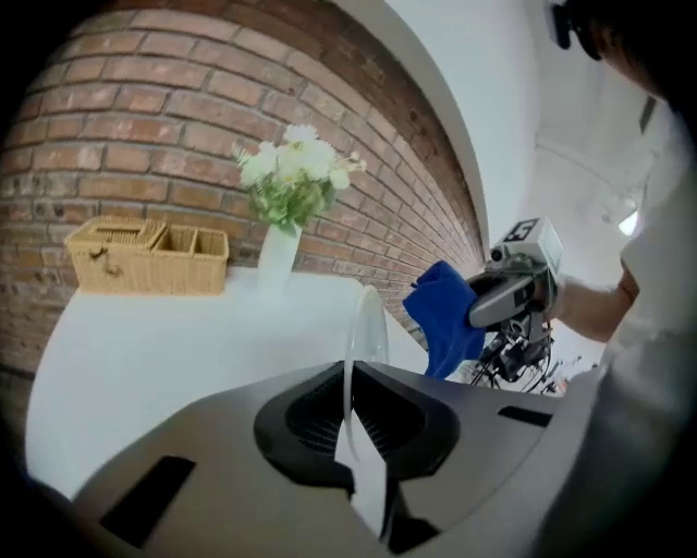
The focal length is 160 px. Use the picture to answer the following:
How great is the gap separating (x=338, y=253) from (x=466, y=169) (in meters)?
0.71

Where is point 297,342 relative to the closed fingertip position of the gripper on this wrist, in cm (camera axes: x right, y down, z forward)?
(-10.2, 6.4, 18.7)

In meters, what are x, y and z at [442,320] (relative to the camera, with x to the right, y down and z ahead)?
(0.101, 0.042, 0.157)

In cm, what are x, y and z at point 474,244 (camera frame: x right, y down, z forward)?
(135.0, -39.2, 147.6)

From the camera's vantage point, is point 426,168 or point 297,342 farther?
point 426,168

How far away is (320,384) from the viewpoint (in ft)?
0.25

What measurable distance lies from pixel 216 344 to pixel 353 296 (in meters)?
0.41

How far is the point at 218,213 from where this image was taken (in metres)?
0.29

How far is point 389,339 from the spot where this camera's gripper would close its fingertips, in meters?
0.36

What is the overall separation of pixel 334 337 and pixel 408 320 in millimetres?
1483

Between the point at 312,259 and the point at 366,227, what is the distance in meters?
0.23

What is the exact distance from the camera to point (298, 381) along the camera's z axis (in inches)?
3.01

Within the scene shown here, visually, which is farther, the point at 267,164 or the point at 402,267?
the point at 402,267

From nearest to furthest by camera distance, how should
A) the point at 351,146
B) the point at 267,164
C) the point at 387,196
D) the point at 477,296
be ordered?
the point at 477,296 → the point at 267,164 → the point at 351,146 → the point at 387,196

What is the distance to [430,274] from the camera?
173 millimetres

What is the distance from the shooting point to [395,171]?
1.593 ft

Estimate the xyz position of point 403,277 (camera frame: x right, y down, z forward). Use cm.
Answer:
(33.6, -2.4, 95.4)

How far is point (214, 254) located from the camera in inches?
12.83

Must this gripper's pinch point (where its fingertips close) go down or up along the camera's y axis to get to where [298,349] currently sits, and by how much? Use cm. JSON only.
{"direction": "down", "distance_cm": 7.2}

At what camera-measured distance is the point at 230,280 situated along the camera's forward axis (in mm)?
336

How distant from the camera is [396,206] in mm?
586

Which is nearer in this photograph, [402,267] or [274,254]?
[274,254]

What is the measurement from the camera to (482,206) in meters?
0.78

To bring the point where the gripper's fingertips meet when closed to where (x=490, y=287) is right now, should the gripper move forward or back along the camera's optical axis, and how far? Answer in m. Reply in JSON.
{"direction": "forward", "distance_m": 0.078}

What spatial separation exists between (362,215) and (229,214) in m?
0.39

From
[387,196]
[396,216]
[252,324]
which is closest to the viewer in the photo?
[252,324]

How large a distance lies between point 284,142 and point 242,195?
151mm
